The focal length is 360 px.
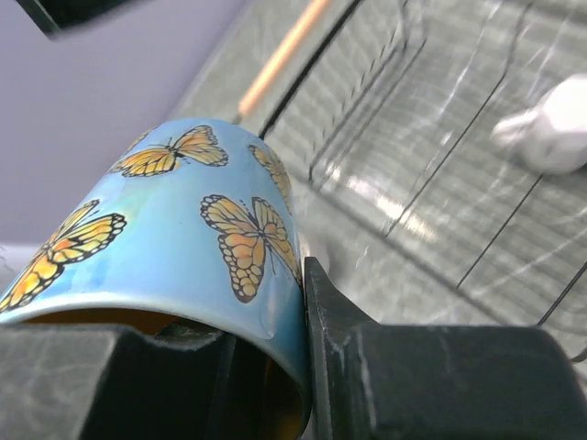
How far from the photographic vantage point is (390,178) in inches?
22.12

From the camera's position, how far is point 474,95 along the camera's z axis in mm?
538

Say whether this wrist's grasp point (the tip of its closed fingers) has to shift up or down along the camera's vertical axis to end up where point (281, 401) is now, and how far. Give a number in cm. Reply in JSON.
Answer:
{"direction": "down", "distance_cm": 3.5}

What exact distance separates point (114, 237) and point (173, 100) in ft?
2.662

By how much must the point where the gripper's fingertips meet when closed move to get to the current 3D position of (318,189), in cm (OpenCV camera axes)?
(3.6, -6.7, 45.6)

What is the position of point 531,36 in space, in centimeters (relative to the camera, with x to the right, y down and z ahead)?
(34.0, -26.8, 52.4)

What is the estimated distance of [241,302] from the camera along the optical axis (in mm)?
78

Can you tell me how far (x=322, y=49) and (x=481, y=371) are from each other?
0.510 metres

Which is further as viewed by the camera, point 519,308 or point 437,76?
point 437,76

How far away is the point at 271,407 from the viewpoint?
0.352 feet

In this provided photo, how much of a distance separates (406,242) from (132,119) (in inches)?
24.17

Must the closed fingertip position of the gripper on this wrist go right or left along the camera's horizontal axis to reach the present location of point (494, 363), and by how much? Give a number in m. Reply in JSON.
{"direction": "right", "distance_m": 0.022}

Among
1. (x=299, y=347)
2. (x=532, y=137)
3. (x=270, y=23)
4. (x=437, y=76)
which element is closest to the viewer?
(x=299, y=347)

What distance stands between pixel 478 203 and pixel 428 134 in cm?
12.9

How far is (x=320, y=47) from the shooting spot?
0.476 m

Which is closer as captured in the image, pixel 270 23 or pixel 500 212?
pixel 500 212

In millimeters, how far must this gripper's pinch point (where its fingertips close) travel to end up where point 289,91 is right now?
382

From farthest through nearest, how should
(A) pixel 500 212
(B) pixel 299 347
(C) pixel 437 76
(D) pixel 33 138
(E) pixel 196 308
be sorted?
(D) pixel 33 138
(C) pixel 437 76
(A) pixel 500 212
(B) pixel 299 347
(E) pixel 196 308

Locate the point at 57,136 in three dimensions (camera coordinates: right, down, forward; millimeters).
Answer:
(-457, -154, 669)

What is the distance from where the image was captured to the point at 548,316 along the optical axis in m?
0.449

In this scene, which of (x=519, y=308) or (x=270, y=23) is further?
(x=270, y=23)

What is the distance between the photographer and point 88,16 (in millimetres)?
206

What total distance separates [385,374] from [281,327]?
5.8 centimetres

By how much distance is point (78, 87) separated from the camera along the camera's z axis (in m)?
0.649

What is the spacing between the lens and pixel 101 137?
0.735 meters

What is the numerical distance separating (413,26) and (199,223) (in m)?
0.642

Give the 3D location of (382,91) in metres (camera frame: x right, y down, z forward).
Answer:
(0.135, -0.210, 0.595)
